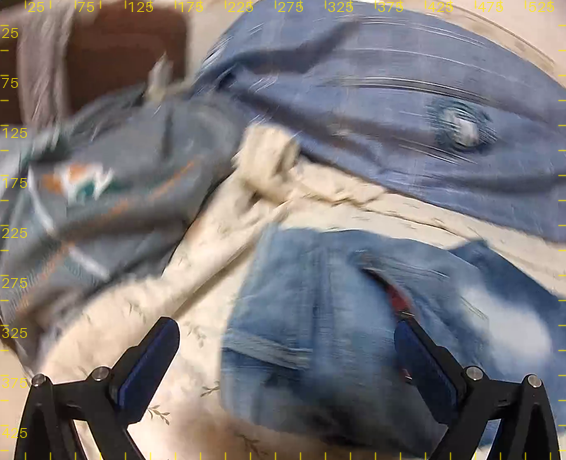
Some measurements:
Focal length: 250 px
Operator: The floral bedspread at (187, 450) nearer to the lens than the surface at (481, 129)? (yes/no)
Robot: Yes.
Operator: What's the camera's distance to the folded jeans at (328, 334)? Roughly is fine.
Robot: 146 millimeters.
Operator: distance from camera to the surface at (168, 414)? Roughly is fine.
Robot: 126 millimeters.
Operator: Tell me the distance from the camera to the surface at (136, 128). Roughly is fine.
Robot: 311 millimeters.
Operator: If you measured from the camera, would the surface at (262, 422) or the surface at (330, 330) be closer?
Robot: The surface at (262, 422).
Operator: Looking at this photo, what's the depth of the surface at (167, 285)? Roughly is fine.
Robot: 200 millimeters.
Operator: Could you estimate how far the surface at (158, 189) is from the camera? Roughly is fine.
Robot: 236 millimeters.
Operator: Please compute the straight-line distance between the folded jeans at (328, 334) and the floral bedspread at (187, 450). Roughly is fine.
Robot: 124 millimeters.
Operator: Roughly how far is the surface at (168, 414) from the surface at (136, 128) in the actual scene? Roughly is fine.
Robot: 362 millimeters.
